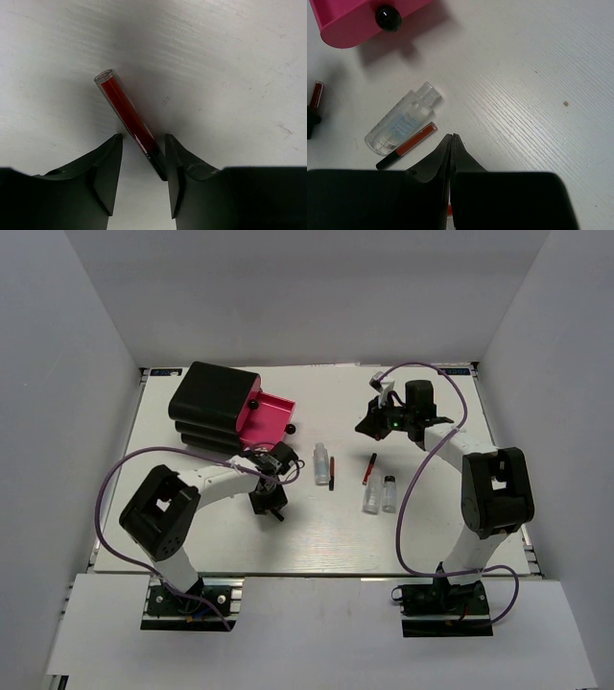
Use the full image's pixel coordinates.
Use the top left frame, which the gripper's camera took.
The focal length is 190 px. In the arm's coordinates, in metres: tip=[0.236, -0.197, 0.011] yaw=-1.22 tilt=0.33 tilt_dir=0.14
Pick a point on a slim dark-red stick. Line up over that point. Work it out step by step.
Slim dark-red stick: at (125, 112)
Where the gripper would land: (143, 137)
Error right in the image ~ -0.012 m
Error up in the image ~ 0.029 m
Image right, in the arm's axes = (cos(yaw), sin(yaw)) = (cos(-1.22), sin(-1.22)) = (0.344, -0.939)
Image up, in the arm's axes = (-sin(yaw), cos(yaw)) = (0.939, 0.344)
Move = error right * image right + error up * image up = -0.012 * (0.344, -0.939) + 0.029 * (0.939, 0.344) = (0.023, 0.021) m
New position = tip + move = (0.236, -0.197) + (0.023, 0.021) = (0.259, -0.176) m
Length of the move = sqrt(0.023**2 + 0.021**2) = 0.031 m
Lined up already (within 0.02 m)? 0.031 >= 0.02, so no
